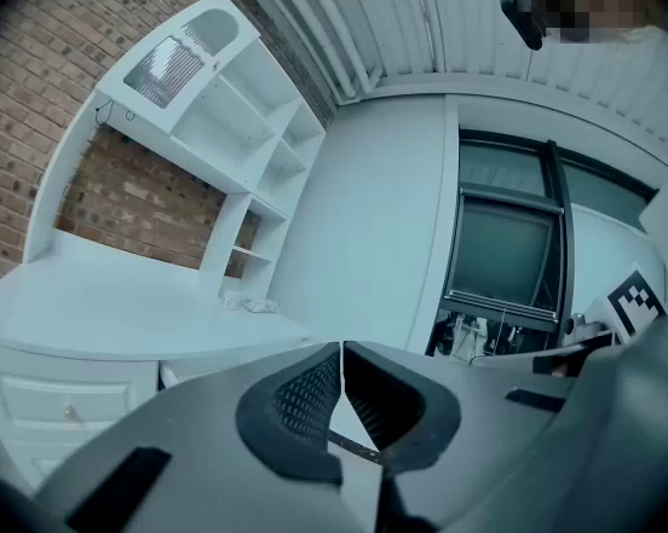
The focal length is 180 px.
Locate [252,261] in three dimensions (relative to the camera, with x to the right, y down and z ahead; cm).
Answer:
(-47.6, -2.5, 101.2)

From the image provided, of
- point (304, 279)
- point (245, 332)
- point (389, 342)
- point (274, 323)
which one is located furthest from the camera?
point (304, 279)

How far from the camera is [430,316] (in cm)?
87.7

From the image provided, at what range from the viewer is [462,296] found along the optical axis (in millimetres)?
1005

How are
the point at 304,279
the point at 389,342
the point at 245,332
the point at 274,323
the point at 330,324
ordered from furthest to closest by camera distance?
the point at 304,279
the point at 330,324
the point at 389,342
the point at 274,323
the point at 245,332

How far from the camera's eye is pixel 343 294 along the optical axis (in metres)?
1.107

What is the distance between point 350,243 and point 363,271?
0.205 meters

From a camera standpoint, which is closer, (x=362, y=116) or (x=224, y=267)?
(x=224, y=267)

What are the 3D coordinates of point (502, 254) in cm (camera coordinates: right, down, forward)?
(117.6, -7.0, 99.9)

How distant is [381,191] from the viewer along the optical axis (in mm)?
1134

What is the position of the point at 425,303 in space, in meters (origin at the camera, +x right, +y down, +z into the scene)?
(0.481, 0.202, 0.899)

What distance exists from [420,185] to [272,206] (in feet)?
2.963

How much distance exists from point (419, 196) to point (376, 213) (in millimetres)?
289

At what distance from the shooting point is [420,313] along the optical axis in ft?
2.953

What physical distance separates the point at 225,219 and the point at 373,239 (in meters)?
0.825

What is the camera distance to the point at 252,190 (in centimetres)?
73.6

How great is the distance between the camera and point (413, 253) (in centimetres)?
98.4

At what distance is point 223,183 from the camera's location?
2.274ft

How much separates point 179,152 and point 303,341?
88.7 cm

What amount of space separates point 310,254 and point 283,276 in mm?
264

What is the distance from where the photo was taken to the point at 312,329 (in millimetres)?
1140

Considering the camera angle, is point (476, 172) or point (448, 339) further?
point (476, 172)

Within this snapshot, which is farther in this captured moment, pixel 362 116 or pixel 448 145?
pixel 362 116
